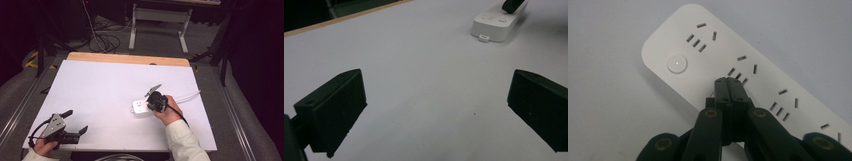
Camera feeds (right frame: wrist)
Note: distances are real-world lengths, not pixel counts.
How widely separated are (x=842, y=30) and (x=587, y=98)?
0.899ft

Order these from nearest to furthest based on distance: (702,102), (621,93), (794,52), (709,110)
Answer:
(709,110) → (702,102) → (621,93) → (794,52)

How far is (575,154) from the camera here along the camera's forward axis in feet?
0.403

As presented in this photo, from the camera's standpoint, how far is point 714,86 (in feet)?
0.295

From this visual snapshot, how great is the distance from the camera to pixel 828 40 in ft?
0.531

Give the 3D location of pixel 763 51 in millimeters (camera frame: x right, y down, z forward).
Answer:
(57, -30, 153)

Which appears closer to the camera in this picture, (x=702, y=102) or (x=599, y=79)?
(x=702, y=102)

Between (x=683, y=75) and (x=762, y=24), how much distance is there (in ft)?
0.352

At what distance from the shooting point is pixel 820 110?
4.44 inches

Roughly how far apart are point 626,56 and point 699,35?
77 millimetres

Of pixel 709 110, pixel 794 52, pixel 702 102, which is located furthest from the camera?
pixel 794 52

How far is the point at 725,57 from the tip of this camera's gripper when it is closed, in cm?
2.5

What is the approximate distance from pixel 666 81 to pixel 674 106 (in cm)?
3.7

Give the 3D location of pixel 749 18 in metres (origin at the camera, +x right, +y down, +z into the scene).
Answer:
(0.043, -0.067, 0.158)

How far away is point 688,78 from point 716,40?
0.122 ft

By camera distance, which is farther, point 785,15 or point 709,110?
point 785,15

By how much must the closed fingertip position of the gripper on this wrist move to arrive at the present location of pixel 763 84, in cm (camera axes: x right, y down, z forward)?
(3.3, -0.4, 0.0)

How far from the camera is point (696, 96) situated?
10.7cm

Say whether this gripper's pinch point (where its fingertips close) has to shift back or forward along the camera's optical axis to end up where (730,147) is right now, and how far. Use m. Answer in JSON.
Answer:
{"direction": "forward", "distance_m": 0.021}

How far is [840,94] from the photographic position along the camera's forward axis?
0.502 ft

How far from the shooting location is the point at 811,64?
15.6cm

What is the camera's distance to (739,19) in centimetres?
15.7

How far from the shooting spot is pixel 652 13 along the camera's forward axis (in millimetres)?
149

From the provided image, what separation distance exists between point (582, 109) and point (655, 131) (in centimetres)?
6.8

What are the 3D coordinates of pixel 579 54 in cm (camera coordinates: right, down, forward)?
(-12.3, -2.5, 13.6)

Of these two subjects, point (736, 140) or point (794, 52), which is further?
point (794, 52)

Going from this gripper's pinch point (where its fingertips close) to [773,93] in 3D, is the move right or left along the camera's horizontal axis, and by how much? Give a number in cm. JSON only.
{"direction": "right", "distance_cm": 4.1}
